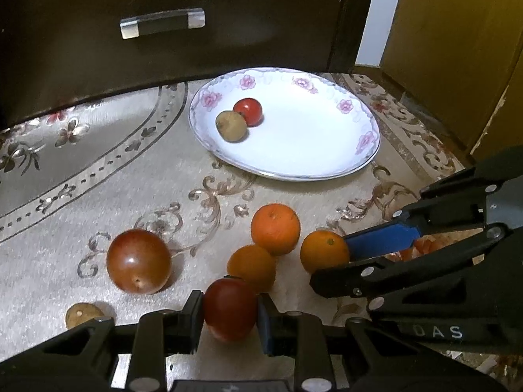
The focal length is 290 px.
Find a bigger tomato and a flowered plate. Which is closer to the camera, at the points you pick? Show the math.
Bigger tomato: at (139, 260), depth: about 16.5 cm
Flowered plate: at (326, 154), depth: about 25.7 cm
Comparison: 16.5 < 25.7
Answer: bigger tomato
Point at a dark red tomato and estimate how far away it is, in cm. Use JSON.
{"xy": [229, 308], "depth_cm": 13.5}
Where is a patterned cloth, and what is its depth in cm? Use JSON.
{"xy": [30, 304], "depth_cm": 17.4}
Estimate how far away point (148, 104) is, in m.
0.303
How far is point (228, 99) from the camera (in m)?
0.291
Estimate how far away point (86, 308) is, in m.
0.158
